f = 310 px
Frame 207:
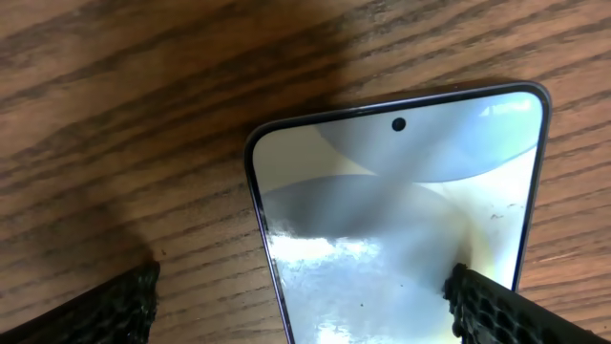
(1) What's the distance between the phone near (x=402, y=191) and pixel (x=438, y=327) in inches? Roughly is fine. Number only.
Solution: 2
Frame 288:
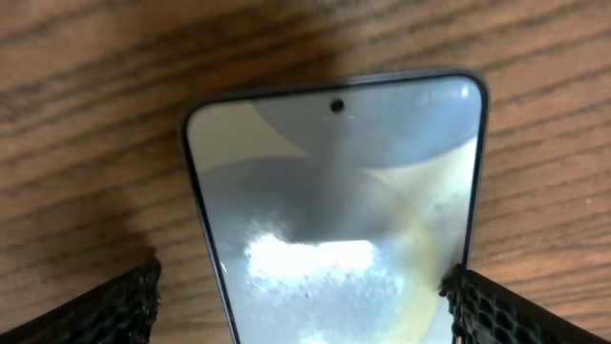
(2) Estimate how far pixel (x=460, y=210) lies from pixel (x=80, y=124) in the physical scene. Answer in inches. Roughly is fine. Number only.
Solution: 4
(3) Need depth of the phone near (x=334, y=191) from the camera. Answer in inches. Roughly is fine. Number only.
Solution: 3
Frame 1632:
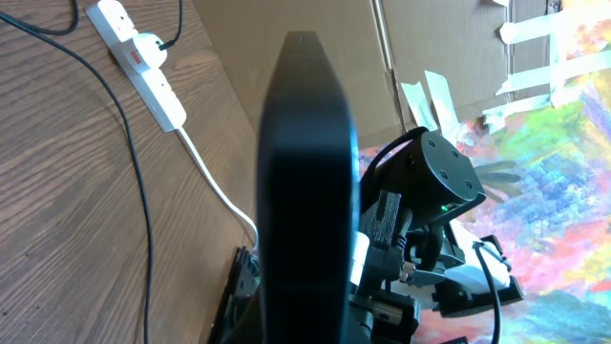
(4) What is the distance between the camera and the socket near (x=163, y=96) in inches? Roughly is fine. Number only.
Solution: 20
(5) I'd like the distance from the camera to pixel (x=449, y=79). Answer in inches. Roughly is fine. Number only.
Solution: 33
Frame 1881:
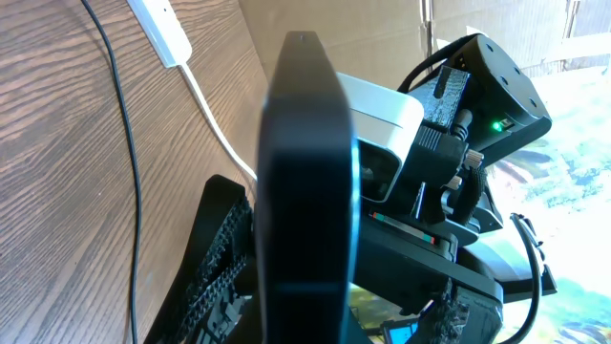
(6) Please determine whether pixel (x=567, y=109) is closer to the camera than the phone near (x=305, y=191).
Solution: no
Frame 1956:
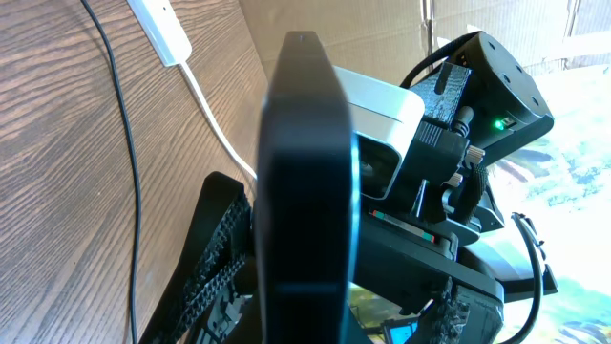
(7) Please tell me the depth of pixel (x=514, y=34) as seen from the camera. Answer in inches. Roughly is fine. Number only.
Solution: 29
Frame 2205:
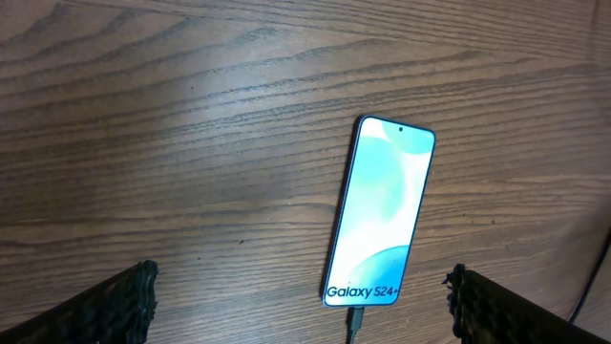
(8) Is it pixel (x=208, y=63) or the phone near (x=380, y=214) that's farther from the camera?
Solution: phone near (x=380, y=214)
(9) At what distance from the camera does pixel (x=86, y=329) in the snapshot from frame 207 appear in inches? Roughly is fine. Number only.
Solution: 3
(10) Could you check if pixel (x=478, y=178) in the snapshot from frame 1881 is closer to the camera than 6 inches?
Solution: no
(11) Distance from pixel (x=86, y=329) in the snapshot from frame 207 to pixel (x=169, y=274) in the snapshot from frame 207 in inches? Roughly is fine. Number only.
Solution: 1
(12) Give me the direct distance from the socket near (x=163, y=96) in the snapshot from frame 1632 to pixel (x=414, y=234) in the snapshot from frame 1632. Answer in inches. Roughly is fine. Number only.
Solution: 18
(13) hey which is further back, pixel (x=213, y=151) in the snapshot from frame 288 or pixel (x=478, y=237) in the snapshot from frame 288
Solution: pixel (x=478, y=237) in the snapshot from frame 288
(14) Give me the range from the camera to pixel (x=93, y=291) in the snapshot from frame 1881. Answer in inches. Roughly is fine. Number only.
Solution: 12
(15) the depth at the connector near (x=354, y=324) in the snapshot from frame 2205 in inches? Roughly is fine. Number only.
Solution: 11
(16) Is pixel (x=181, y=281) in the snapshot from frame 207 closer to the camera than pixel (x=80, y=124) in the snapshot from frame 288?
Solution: no
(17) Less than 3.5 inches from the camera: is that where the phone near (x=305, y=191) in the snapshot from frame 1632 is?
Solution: yes
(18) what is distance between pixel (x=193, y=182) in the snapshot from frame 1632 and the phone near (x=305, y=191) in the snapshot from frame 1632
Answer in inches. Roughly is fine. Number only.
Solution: 22
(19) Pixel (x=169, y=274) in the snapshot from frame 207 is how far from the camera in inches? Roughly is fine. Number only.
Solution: 4
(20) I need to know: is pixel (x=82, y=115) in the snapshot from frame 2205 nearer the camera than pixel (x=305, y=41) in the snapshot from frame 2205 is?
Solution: yes
